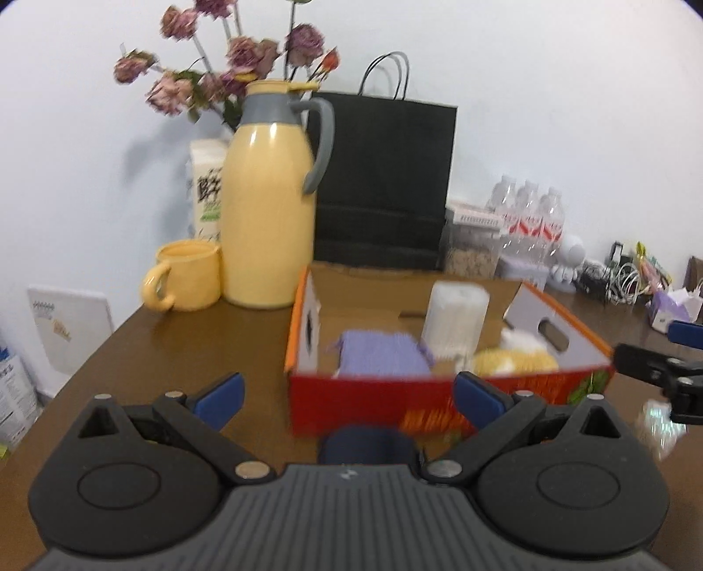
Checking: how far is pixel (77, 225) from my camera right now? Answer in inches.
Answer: 25.2 in
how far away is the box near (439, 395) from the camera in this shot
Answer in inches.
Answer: 9.1 in
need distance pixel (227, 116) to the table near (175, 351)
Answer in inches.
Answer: 15.1 in
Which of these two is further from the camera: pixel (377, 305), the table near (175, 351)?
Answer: pixel (377, 305)
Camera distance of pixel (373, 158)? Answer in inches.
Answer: 20.3 in
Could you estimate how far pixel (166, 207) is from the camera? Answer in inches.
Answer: 25.2 in
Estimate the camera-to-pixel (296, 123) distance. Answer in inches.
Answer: 15.2 in
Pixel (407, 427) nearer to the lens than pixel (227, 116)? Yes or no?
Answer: yes
